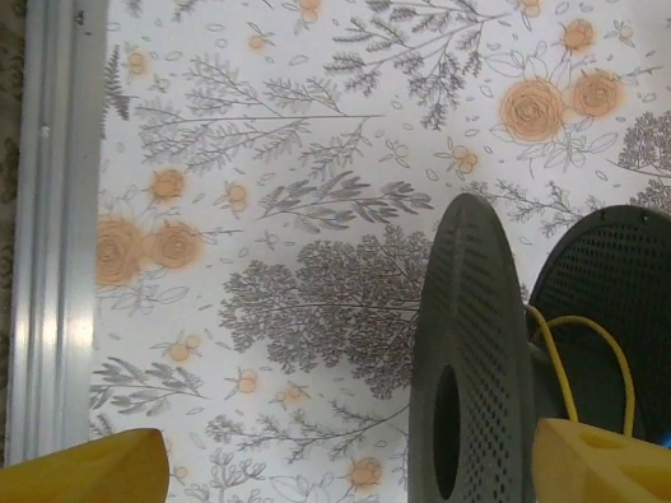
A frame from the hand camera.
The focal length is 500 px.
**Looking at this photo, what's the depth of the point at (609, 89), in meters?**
0.313 m

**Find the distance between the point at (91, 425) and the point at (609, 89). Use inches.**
15.5 in

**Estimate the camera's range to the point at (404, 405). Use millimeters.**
308 mm

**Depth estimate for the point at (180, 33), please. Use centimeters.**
32.4 cm

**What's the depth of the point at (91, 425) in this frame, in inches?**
12.4 in

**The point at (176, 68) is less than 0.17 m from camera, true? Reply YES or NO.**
NO

